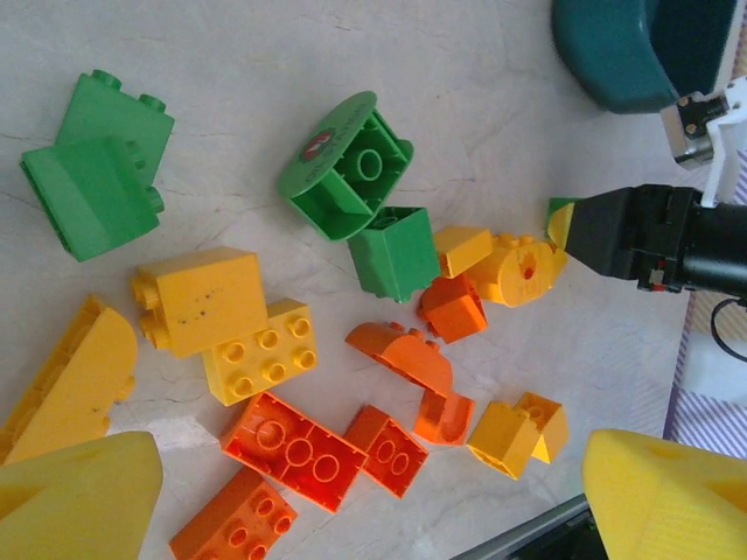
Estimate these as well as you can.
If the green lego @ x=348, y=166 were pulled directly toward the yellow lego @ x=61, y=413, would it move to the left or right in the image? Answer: left
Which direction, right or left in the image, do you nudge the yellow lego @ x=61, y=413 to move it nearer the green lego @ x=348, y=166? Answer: right
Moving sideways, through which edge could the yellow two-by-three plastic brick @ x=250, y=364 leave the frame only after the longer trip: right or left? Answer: right
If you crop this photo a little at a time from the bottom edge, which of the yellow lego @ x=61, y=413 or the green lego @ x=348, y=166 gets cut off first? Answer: the yellow lego
